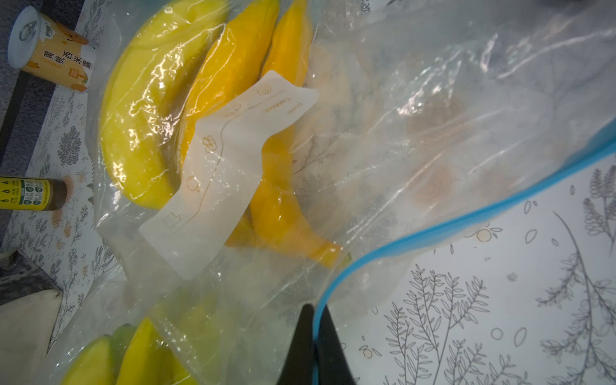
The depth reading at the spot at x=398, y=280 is 15.4 centimetres.
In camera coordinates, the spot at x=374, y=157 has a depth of 16.7 centimetres.
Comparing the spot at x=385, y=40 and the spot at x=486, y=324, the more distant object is the spot at x=385, y=40.
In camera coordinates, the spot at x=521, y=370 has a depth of 12.7 centimetres.
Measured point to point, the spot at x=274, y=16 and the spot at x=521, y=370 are 26.3 centimetres apart.
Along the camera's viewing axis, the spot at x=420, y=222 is 15.2 centimetres out.
